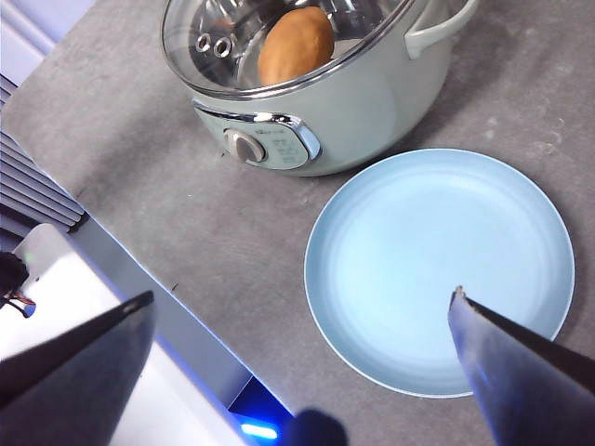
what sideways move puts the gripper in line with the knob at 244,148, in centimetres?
left 5.0 centimetres
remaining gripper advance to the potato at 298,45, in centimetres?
27.5 centimetres
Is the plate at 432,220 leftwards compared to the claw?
no
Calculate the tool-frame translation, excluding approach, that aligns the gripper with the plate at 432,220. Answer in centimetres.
right 11.0 centimetres, then down 5.7 centimetres
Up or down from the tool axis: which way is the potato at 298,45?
up
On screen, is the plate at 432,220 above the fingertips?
yes
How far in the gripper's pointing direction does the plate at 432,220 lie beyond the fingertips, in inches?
8.7 inches
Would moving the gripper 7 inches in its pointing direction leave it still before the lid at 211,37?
yes
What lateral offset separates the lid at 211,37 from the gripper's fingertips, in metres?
left 0.088 metres
